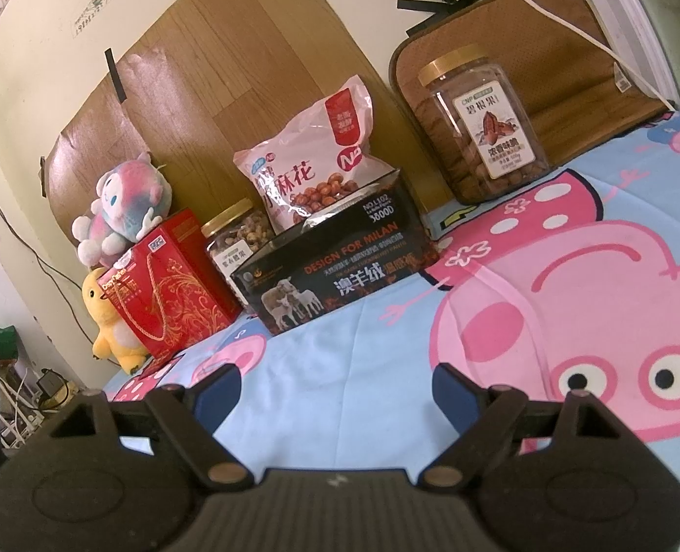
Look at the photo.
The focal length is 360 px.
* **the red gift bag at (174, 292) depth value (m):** 0.537
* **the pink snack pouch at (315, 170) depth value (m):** 0.478
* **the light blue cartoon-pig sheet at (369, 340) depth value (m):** 0.271
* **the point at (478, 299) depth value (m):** 0.235
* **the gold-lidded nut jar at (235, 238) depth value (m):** 0.505
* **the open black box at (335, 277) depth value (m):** 0.348
